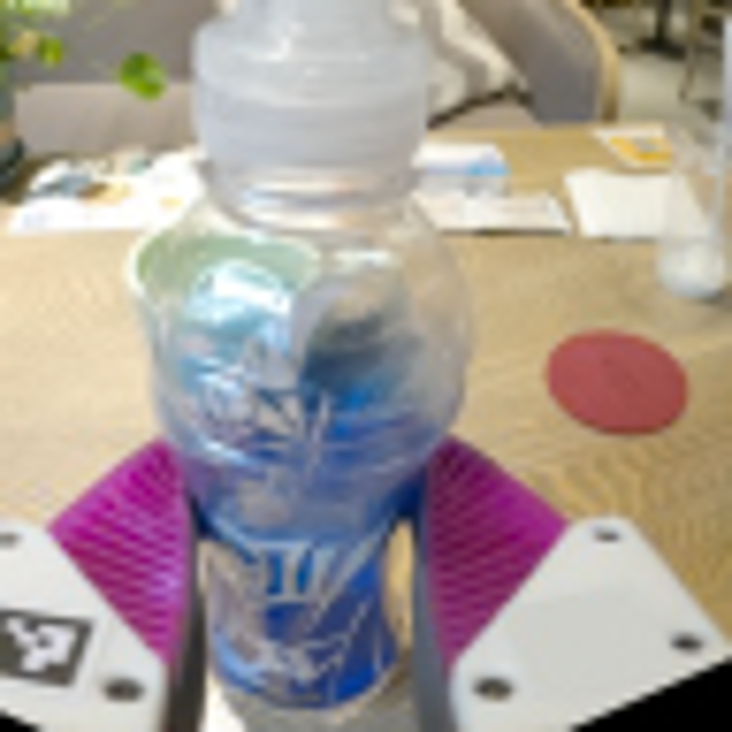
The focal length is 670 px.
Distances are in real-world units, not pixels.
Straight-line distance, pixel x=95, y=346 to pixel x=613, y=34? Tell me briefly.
Just about 454.7 centimeters.
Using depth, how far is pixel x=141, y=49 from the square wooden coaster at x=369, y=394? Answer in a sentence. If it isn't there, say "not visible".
not visible
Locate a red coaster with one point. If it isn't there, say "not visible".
x=613, y=385
